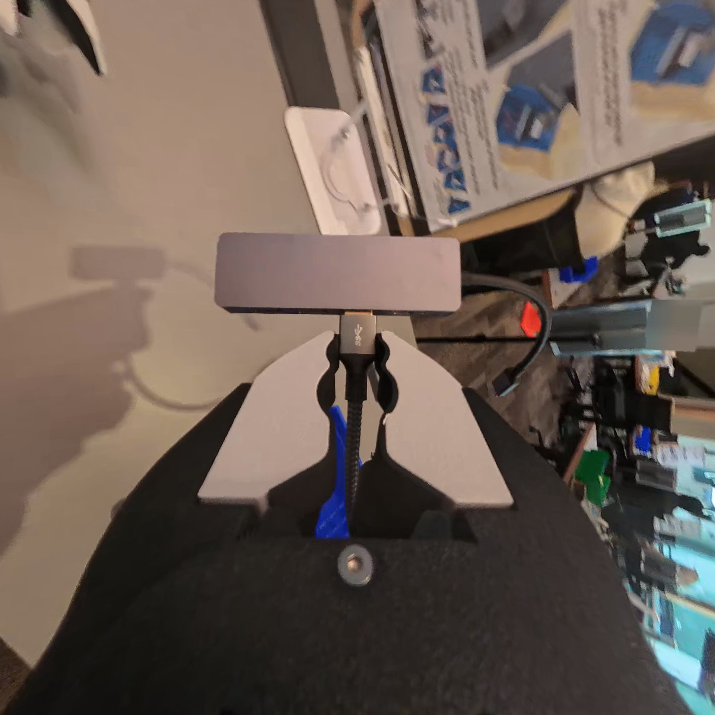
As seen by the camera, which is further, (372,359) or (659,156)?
(659,156)

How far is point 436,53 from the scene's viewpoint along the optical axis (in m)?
0.360

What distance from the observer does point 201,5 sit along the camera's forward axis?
0.413 meters

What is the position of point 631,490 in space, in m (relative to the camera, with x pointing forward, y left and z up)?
(3.092, -2.827, -1.368)

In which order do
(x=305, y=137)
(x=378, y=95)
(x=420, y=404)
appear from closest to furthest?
(x=420, y=404)
(x=378, y=95)
(x=305, y=137)

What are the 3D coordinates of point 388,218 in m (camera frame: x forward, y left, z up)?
(1.723, -0.179, 0.799)

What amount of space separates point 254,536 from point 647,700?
0.064 metres

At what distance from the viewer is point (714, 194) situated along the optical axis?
7.210 feet

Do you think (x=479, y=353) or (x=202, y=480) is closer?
(x=202, y=480)

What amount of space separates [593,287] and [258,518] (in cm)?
617.7

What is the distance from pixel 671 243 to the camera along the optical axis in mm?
4903

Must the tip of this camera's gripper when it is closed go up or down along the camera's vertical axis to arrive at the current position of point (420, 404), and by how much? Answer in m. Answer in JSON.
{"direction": "down", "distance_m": 0.023}

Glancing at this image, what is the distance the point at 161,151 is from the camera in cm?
38.9

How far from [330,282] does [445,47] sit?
0.420 meters

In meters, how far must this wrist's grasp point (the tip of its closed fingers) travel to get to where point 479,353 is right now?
2.561

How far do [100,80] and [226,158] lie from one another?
0.474 feet

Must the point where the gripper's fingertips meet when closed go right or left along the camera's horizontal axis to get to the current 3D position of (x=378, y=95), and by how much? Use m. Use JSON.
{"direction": "right", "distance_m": 0.030}

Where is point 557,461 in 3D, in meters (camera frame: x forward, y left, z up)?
(2.080, -1.388, -0.722)

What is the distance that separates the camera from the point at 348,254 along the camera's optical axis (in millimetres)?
125

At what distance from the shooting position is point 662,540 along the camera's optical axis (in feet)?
13.792

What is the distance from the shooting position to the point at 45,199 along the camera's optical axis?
32.2cm

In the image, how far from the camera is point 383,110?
1.395ft

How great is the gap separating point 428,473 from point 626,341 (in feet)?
4.232

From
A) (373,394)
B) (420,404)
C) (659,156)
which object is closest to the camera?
(420,404)

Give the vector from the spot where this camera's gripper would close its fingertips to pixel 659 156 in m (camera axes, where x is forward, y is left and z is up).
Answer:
(0.160, -0.306, 0.194)

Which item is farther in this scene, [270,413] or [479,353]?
[479,353]

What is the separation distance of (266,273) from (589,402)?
17.507 feet
